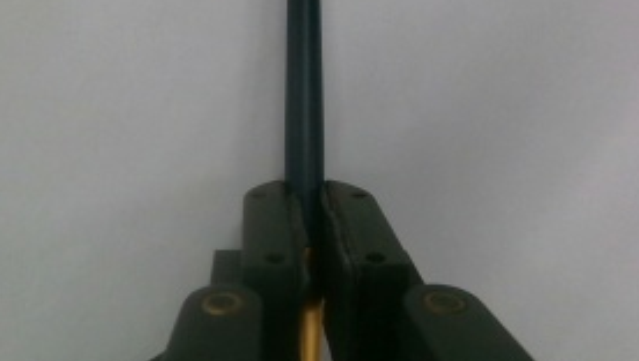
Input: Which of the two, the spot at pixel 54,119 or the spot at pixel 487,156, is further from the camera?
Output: The spot at pixel 487,156
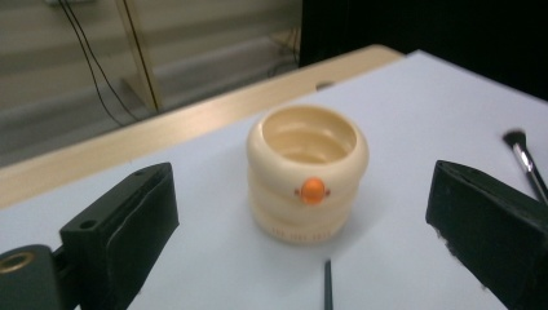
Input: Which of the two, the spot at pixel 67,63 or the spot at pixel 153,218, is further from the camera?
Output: The spot at pixel 67,63
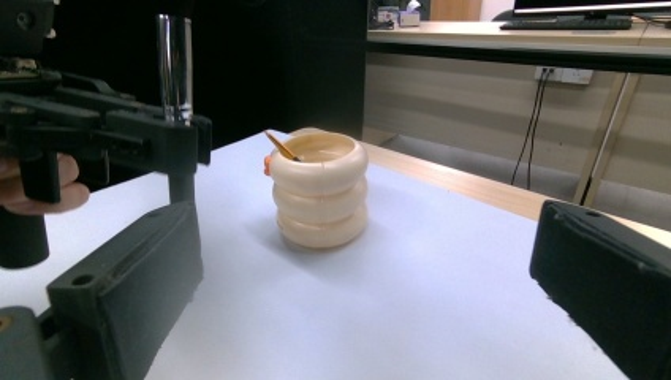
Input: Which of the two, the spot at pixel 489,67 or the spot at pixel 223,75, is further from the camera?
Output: The spot at pixel 489,67
